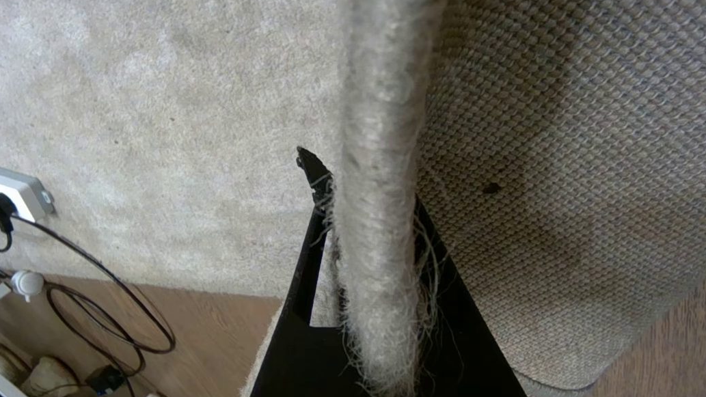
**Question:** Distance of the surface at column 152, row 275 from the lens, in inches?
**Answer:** 21.7 in.

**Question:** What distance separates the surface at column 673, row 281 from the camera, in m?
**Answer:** 0.155 m.

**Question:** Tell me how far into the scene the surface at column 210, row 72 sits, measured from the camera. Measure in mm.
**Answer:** 336 mm.

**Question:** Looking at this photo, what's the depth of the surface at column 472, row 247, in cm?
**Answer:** 15.2 cm.

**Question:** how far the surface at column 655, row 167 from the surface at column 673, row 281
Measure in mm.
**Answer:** 55 mm.

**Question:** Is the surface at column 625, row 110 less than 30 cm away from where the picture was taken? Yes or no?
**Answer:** Yes.

